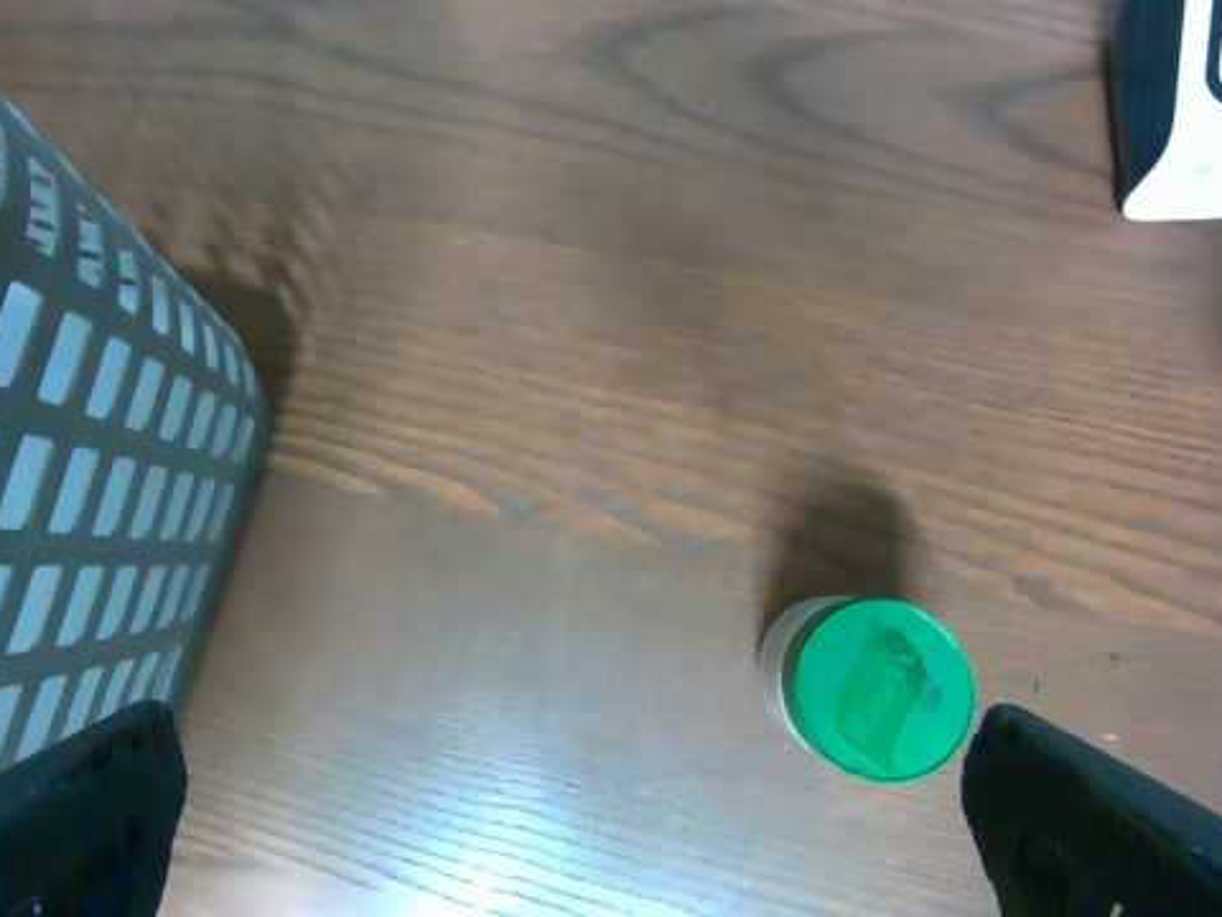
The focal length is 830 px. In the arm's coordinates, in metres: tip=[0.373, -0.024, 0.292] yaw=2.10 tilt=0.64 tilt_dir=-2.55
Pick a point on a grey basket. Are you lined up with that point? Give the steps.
Grey basket: pixel (8, 419)
Going straight down, the gripper lands at: (591, 647)
Error right in the picture ≈ -0.145 m
Error up in the picture ≈ 0.061 m
Picture right, in the arm's axes = (cos(yaw), sin(yaw)) = (cos(2.10), sin(2.10)) = (-0.505, 0.863)
Picture up, in the arm's axes = (-sin(yaw), cos(yaw)) = (-0.863, -0.505)
Move = error right × picture right + error up × picture up = -0.145 × (-0.505, 0.863) + 0.061 × (-0.863, -0.505) = (0.021, -0.156) m
New position = tip + move = (0.373, -0.024) + (0.021, -0.156) = (0.394, -0.180) m
Length of the move = √(0.021² + (-0.156)²) = 0.157 m
Lined up (within 0.02 m)? 0.157 ≥ 0.02, so no
